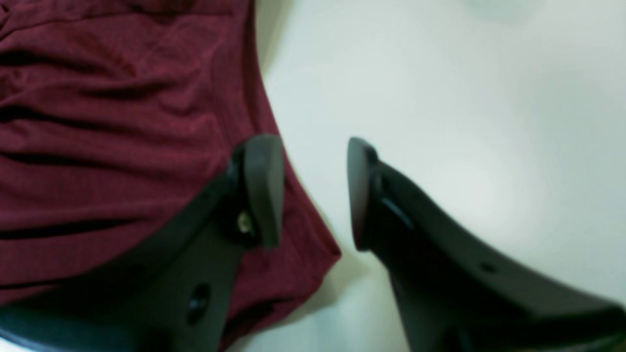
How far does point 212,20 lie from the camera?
0.20m

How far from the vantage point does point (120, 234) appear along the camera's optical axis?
16.9cm

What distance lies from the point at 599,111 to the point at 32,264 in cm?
38.2

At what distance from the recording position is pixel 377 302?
16.4cm

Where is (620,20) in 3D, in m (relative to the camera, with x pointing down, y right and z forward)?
(-0.112, 0.219, 0.185)

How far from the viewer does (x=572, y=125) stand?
17.6 cm

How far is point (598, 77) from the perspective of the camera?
0.18 m

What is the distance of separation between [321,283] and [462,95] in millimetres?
155

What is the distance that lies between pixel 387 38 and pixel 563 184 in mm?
150

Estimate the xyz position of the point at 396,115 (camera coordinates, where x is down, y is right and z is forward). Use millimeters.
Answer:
(-41, 56, 180)

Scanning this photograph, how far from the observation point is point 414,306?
0.239 ft

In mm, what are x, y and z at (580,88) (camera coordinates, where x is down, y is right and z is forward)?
(-60, 182, 180)

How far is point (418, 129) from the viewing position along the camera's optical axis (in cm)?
17.8

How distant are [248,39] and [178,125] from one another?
78 millimetres

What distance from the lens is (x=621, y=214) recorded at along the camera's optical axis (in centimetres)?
16.7

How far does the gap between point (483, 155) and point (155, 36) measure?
239 mm

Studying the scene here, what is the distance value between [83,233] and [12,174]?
66 millimetres

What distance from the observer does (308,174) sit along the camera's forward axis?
0.18 metres
